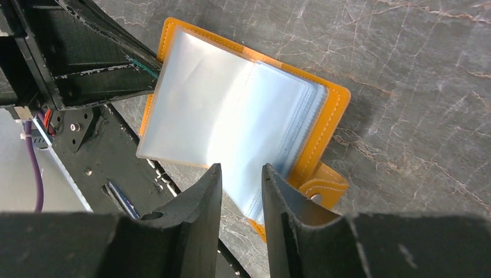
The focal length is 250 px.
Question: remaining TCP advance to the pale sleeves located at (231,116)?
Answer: 4.6 centimeters.

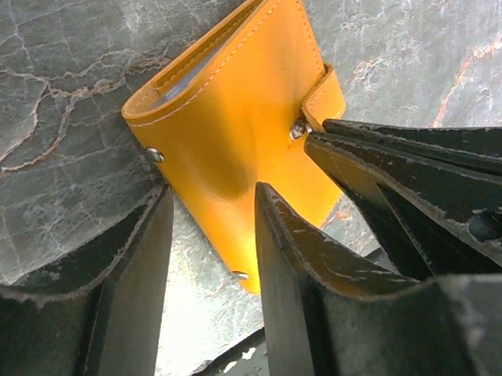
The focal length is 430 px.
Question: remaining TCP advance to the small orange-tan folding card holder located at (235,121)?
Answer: 1.2 centimeters.

